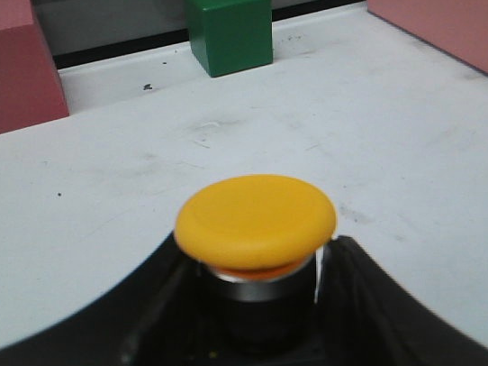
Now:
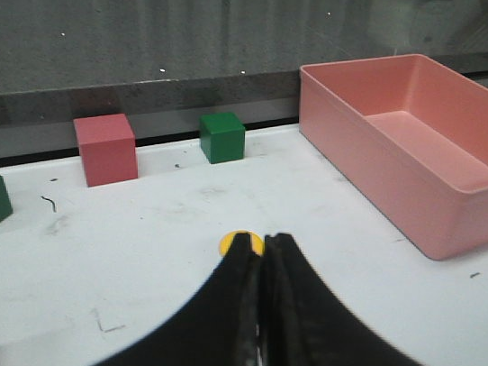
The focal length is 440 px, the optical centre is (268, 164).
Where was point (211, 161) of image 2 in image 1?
[211, 73]
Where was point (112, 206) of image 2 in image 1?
[6, 175]
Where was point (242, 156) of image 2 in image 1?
[270, 59]
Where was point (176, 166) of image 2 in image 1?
[147, 87]
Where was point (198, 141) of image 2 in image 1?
[188, 44]
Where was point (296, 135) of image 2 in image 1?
[364, 17]
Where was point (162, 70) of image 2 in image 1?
out of view
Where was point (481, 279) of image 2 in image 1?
out of view
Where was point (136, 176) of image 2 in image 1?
[66, 112]
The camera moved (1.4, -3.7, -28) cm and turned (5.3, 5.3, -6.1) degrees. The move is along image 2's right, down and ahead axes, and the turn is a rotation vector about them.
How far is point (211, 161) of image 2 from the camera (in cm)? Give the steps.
In image 1: (211, 73)
Lens distortion: small
With the camera's turn undone = (211, 73) rotated by (-5.3, -5.3, 6.1) degrees = (178, 106)
Parallax in y = 106 − 161 = -55 px
Pixels from centre = 106 − 164 = -58 px
Depth = (focal length × move down − pixels from centre × move ahead) / parallax = (440 × (-3.7) − (-58) × (-28)) / (-55) = (-1628 − 1624) / (-55) = -3252 / (-55) = 59.1 cm
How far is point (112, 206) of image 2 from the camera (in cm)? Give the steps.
In image 1: (6, 175)
Lens distortion: small
With the camera's turn undone = (6, 175) rotated by (-5.3, -5.3, 6.1) degrees = (-56, 186)
Parallax in x = -56 − 112 = -168 px
Pixels from centre = -56 − 268 = -324 px
Depth = (focal length × move right − pixels from centre × move ahead) / parallax = (440 × 1.4 − (-324) × (-28)) / (-168) = (616 − 9072) / (-168) = -8456 / (-168) = 50.3 cm
